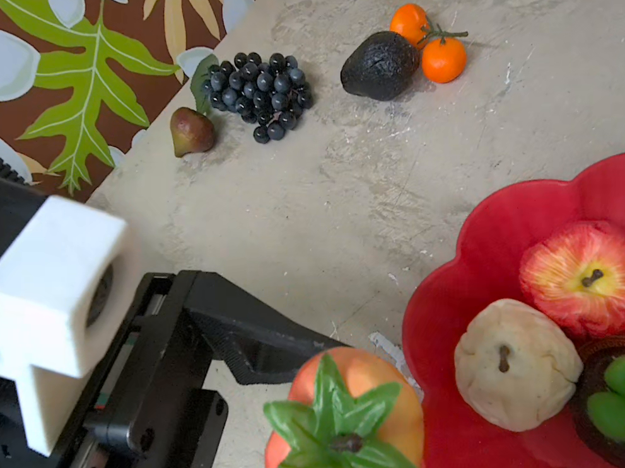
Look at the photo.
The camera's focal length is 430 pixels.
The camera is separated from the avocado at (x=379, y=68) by 16 inches.
